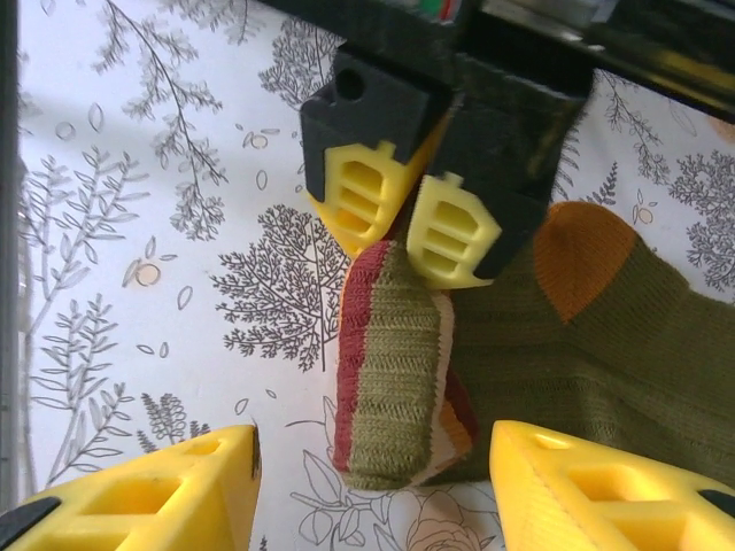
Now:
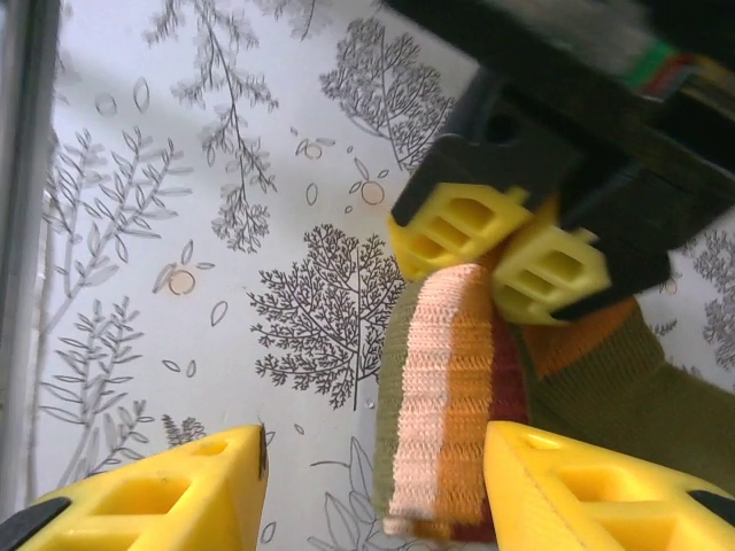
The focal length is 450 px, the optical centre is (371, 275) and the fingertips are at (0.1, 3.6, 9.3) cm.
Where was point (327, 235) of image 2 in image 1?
[280, 215]
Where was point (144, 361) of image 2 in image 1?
[120, 347]
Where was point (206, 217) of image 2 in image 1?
[164, 214]
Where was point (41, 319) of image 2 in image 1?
[26, 322]
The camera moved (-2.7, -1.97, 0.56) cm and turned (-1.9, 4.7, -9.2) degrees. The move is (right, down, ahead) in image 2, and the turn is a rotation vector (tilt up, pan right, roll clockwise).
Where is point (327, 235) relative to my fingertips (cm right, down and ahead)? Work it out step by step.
Match in image 1: (280, 215)
Lens distortion: small
Corrected for the turn = (280, 215) rotated by (1.9, -4.7, 9.2) degrees = (253, 181)
Shift in x = 253 - 327 = -74 px
Pixels from centre = 253 - 371 = -118 px
Depth = (focal length × move right - pixels from centre × move ahead) / shift = (450 × (-2.7) - (-118) × 0.56) / (-74) = (-1215 - (-66.08)) / (-74) = -1148.92 / (-74) = 15.5 cm
Right of the camera = (x - centre x) × depth / focal length = (327 - 371) × 15.5 / 450 = -1.5 cm
Down from the camera = (y - centre y) × depth / focal length = (235 - 275) × 15.5 / 450 = -1.4 cm
From the fingertips = (right, down, depth) - fingertips = (-1.5, -1.4, 15.5) - (0.1, 3.6, 9.3) = (-1.6, -5.0, 6.2) cm
Is that point where the fingertips would close? no
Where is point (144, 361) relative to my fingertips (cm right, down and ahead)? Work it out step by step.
Match in image 1: (120, 347)
Lens distortion: small
Corrected for the turn = (120, 347) rotated by (1.9, -4.7, 9.2) degrees = (63, 289)
Shift in x = 63 - 144 = -81 px
Pixels from centre = 63 - 371 = -308 px
Depth = (focal length × move right - pixels from centre × move ahead) / shift = (450 × (-2.7) - (-308) × 0.56) / (-81) = (-1215 - (-172.48)) / (-81) = -1042.52 / (-81) = 12.9 cm
Right of the camera = (x - centre x) × depth / focal length = (144 - 371) × 12.9 / 450 = -6.5 cm
Down from the camera = (y - centre y) × depth / focal length = (361 - 275) × 12.9 / 450 = 2.5 cm
From the fingertips = (right, down, depth) - fingertips = (-6.5, 2.5, 12.9) - (0.1, 3.6, 9.3) = (-6.6, -1.1, 3.6) cm
Is that point where the fingertips would close? no
